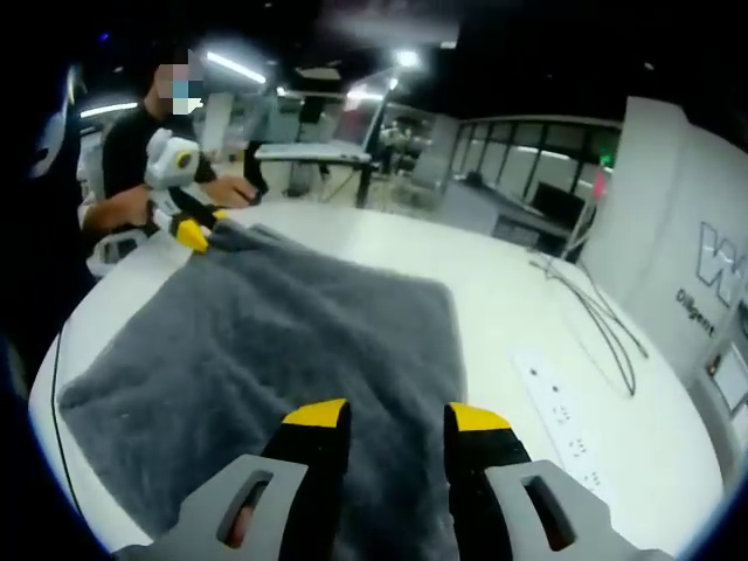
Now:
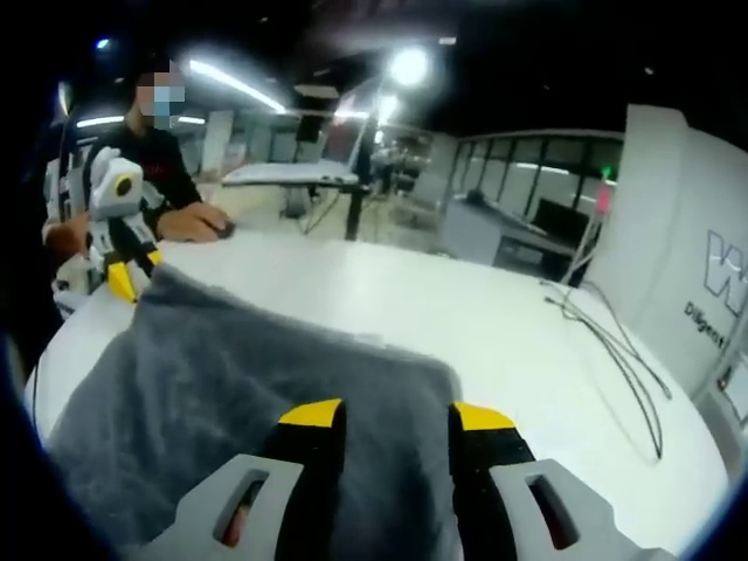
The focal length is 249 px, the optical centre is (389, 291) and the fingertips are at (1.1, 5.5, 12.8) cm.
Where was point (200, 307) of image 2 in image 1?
[256, 249]
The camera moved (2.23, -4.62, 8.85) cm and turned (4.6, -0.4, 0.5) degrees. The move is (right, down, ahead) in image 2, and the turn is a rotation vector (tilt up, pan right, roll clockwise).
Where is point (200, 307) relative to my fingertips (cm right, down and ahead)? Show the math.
Match in image 1: (256, 249)
Lens distortion: too large to triangulate
Depth by eye ≈ 20.0 cm
Right of the camera ≈ -19.2 cm
Down from the camera ≈ 1.7 cm
From the fingertips = (right, down, depth) - fingertips = (-19.2, 1.7, 20.0) - (1.1, 5.5, 12.8) = (-20.3, -3.8, 7.2) cm
Between the fingers? no
